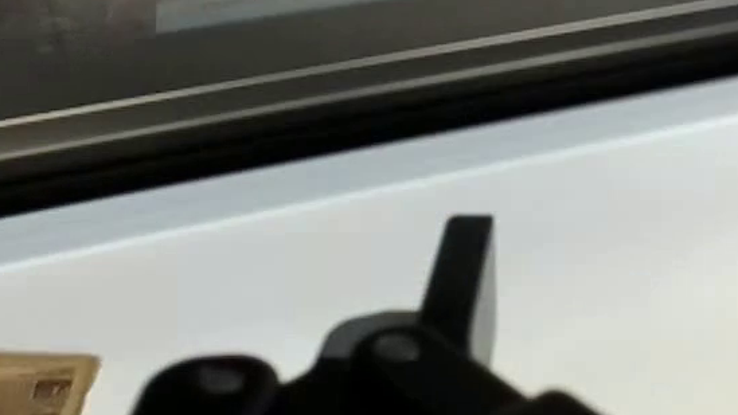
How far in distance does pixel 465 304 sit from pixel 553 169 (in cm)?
35.3

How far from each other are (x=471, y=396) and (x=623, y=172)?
39.1 centimetres

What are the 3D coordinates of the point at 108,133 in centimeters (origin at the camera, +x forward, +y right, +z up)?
(48.6, -11.6, 3.5)

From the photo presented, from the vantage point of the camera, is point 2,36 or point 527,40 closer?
point 527,40

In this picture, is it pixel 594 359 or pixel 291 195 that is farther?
pixel 594 359

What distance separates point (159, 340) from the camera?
1.611ft

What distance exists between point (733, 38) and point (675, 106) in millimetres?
69

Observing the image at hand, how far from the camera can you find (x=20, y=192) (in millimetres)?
493

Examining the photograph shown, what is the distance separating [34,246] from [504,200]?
8.14 inches

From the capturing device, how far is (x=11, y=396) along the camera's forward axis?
490 millimetres

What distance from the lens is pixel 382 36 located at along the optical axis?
522 millimetres

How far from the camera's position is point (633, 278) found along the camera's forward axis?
0.519 metres

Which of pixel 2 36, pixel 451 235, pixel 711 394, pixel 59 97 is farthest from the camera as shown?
pixel 2 36

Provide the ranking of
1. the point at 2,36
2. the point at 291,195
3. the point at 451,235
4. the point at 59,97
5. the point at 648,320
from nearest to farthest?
1. the point at 451,235
2. the point at 291,195
3. the point at 59,97
4. the point at 648,320
5. the point at 2,36

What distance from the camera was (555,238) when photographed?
49.5 centimetres

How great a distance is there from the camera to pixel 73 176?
49.6 centimetres

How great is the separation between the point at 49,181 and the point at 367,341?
40.4cm

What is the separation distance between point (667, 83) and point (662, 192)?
71mm

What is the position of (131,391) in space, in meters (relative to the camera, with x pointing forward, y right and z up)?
(0.504, -0.109, -0.086)

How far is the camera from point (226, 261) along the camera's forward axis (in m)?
0.473

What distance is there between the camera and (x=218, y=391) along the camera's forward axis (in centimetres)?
11.1

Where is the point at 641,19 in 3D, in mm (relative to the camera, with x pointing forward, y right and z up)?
(505, 144, 100)

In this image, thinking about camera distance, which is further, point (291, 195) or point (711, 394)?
point (711, 394)
